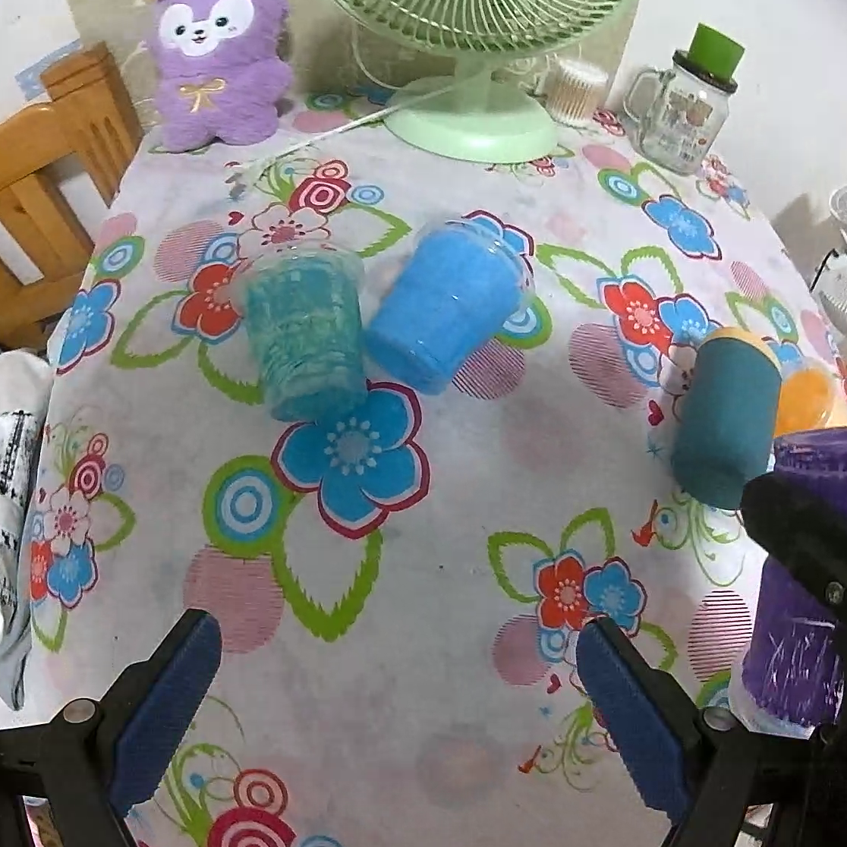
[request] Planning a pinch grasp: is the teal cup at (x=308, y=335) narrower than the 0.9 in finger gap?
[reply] No
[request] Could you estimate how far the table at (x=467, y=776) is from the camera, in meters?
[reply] 0.208 m
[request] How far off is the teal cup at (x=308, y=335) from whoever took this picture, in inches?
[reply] 8.4 in
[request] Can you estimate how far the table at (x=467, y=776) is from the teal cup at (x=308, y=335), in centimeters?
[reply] 23.8 cm
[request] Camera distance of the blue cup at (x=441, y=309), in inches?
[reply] 8.7 in
